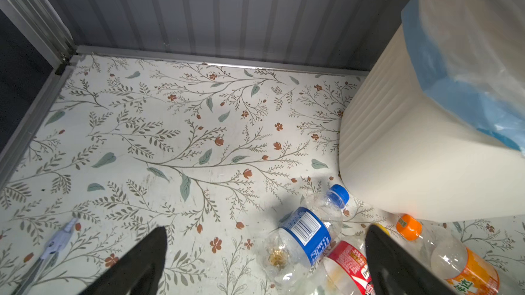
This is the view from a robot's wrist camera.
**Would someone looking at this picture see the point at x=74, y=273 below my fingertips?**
yes

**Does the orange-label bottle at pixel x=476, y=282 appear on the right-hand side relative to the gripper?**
yes

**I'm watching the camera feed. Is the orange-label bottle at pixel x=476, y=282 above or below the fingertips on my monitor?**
below

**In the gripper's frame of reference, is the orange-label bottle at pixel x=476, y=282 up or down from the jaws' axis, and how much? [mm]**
198 down

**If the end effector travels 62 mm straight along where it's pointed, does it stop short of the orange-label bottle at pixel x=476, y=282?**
yes

